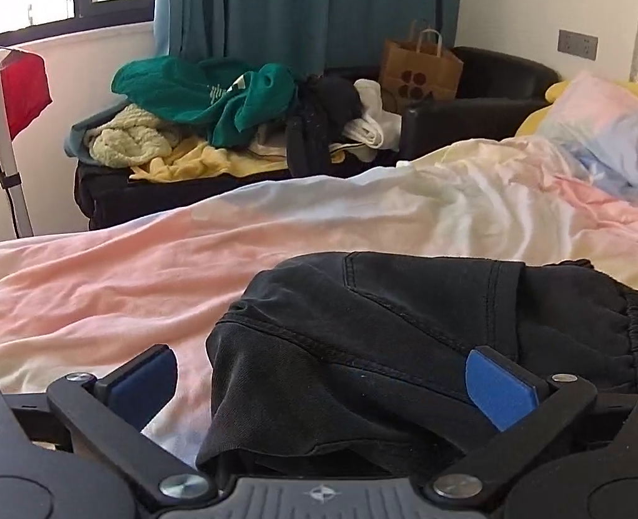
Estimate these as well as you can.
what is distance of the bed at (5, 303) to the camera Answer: Around 42.2 cm.
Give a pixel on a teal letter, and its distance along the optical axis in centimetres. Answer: I'd need a view that shows the teal letter, and this one doesn't.
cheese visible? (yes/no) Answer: No
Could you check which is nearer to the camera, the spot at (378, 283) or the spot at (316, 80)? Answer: The spot at (378, 283) is the nearer one.
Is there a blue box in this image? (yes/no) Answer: No
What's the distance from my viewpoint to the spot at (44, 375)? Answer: The depth is 36.4 cm.
